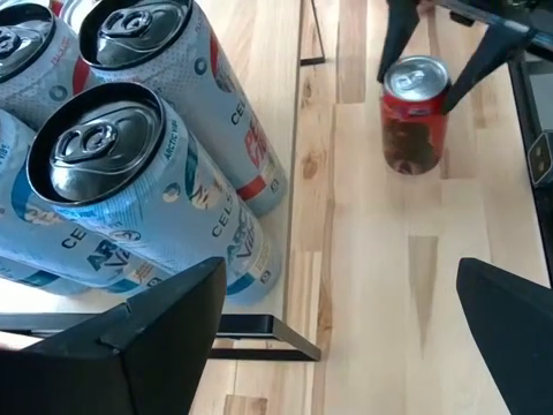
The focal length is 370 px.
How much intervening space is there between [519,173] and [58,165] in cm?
42.9

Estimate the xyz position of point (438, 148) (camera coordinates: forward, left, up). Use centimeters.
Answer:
(37.1, -16.8, 6.1)

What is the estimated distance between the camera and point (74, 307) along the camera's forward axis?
0.29 m

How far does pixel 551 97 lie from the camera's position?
50.71 inches

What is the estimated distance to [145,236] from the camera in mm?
147

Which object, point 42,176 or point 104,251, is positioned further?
point 104,251

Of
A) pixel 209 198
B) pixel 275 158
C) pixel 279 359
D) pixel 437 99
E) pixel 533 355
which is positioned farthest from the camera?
pixel 279 359

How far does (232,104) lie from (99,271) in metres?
0.12

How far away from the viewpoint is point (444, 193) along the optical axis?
40.6 cm

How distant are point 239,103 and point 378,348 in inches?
10.75

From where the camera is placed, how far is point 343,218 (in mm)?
426

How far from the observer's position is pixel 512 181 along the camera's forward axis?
15.31 inches

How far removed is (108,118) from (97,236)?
79mm

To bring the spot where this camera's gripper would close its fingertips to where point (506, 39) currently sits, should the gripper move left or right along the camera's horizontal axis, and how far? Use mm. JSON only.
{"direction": "right", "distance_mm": 154}

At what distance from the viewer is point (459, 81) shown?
0.971 ft

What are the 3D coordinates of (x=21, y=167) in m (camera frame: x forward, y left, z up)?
(0.160, 0.102, 0.016)

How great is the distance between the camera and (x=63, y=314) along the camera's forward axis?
0.839 feet

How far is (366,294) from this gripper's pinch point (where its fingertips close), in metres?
0.29

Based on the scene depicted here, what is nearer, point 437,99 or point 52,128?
point 52,128

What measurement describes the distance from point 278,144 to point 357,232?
0.514ft

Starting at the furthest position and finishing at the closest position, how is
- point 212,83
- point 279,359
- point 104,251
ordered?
point 279,359 → point 104,251 → point 212,83

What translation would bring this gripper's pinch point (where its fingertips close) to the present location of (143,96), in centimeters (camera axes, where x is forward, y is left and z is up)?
(4.0, 7.1, 6.3)

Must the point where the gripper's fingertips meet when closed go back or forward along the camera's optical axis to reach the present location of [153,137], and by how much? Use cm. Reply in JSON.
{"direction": "forward", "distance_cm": 2.8}

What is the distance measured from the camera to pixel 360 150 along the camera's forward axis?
1.505 ft

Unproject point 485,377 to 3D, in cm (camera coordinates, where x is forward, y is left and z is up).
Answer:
(32.0, -19.1, -15.5)

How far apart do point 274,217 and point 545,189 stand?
0.30 metres

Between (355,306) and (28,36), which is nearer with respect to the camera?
(28,36)
